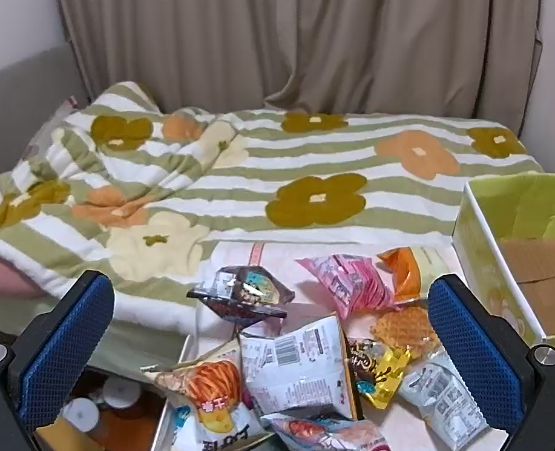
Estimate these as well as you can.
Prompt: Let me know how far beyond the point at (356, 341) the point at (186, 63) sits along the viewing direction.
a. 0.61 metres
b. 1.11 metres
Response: b.

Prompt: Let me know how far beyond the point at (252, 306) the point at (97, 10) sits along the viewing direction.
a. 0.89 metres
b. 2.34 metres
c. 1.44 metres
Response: a.

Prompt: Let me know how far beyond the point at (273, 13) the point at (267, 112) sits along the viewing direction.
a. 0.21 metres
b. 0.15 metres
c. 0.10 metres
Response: a.

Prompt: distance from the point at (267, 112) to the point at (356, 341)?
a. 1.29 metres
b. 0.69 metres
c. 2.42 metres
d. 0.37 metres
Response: a.

